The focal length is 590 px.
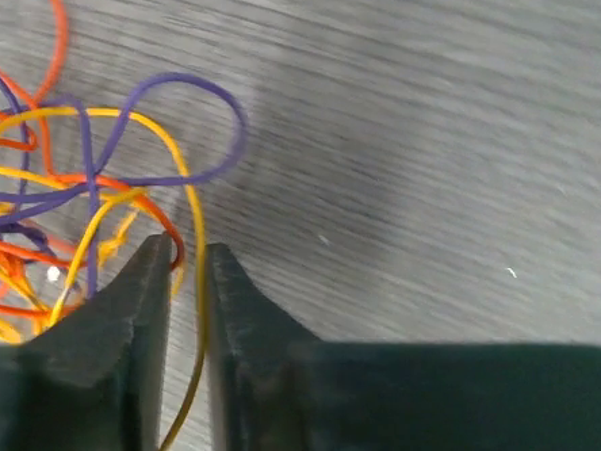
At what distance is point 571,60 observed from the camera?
130mm

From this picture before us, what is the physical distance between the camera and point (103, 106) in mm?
152

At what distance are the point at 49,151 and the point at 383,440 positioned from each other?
150 millimetres

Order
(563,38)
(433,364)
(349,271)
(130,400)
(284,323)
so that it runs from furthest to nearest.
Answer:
(349,271) > (563,38) > (284,323) > (130,400) > (433,364)

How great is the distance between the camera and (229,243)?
0.509 ft

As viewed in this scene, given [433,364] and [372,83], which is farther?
[372,83]

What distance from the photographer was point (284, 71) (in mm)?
141

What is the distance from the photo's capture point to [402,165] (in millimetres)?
142

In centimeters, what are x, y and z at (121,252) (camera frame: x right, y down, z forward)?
(-5.1, 0.8, 16.1)

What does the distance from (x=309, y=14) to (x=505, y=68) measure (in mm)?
44

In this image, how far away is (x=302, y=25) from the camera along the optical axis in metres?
0.14

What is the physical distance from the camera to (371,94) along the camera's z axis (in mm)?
139

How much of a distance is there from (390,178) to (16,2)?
0.11 meters

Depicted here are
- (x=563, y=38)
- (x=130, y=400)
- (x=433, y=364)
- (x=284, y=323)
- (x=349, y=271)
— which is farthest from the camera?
(x=349, y=271)

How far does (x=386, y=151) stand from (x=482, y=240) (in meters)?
0.03

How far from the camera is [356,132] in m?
0.14

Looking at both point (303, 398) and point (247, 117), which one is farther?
point (247, 117)

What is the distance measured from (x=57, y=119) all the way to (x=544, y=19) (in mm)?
122

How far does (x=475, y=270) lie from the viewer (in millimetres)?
145

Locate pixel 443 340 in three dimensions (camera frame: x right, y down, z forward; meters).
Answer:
(0.033, 0.027, 0.151)

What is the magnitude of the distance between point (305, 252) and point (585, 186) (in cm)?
6.3

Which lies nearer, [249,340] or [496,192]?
[249,340]

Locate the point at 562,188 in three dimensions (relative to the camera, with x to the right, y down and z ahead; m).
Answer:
(0.055, -0.008, 0.137)
